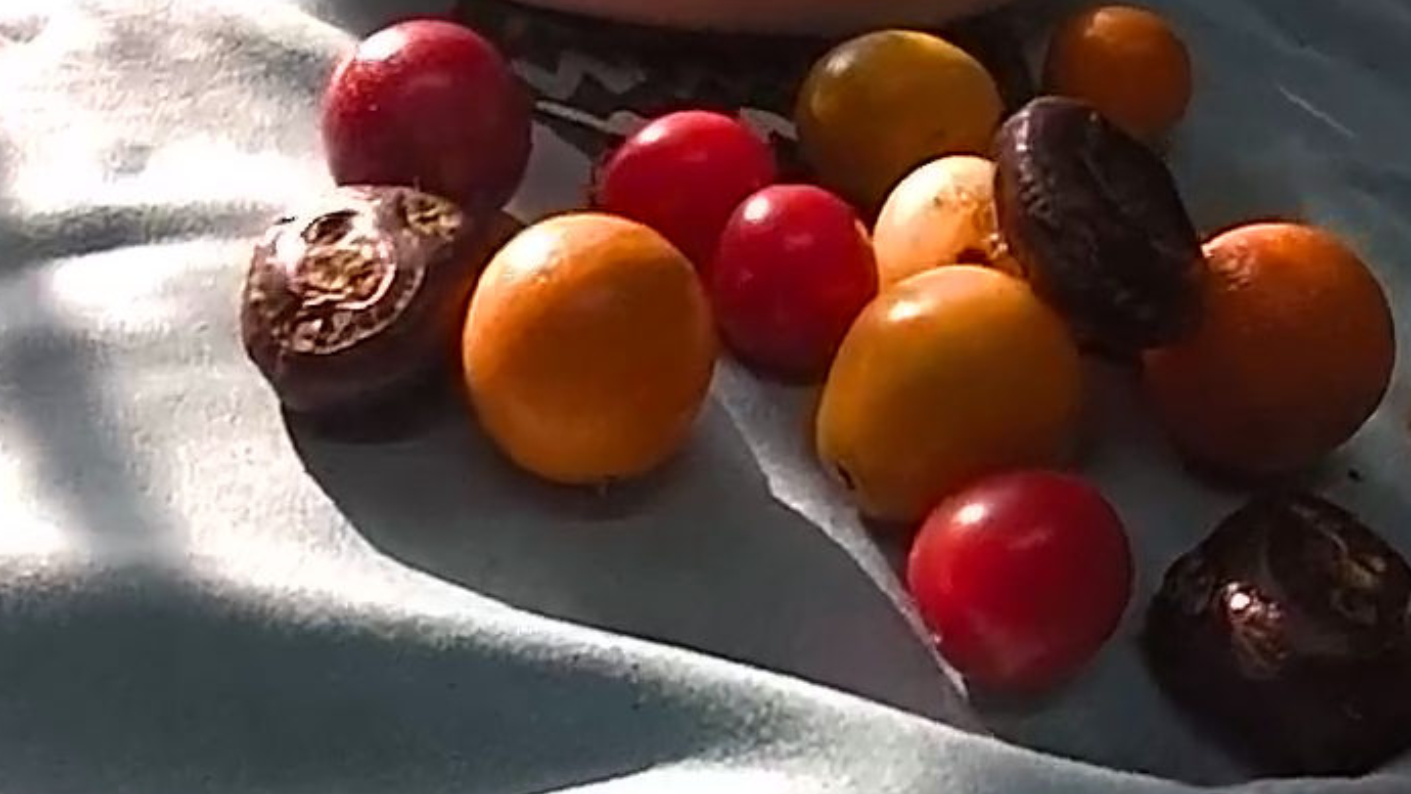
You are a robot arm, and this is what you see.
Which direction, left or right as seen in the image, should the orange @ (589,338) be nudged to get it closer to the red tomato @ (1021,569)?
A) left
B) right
B
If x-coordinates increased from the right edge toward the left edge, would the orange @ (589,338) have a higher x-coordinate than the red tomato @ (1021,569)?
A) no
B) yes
B
